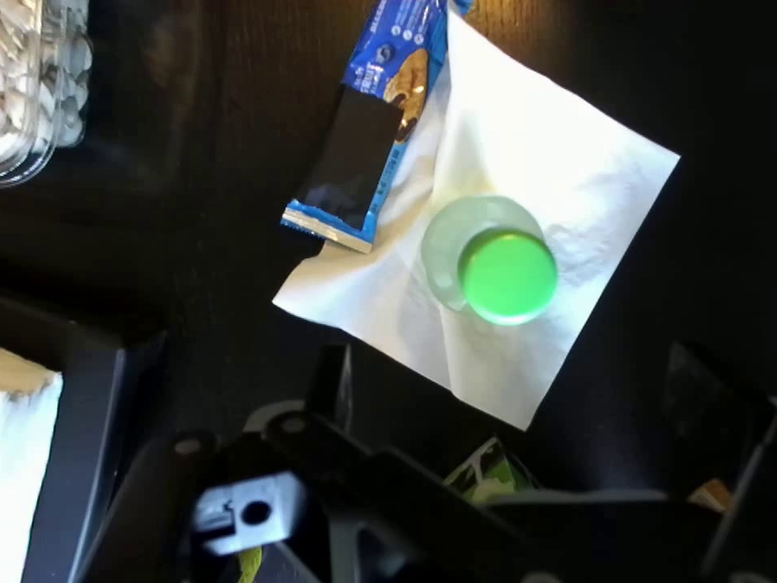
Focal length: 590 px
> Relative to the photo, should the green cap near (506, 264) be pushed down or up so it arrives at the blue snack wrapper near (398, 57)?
up
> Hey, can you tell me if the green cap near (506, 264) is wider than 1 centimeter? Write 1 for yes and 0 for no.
1
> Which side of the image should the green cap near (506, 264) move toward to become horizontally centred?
left
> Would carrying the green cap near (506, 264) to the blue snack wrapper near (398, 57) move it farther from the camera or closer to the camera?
farther
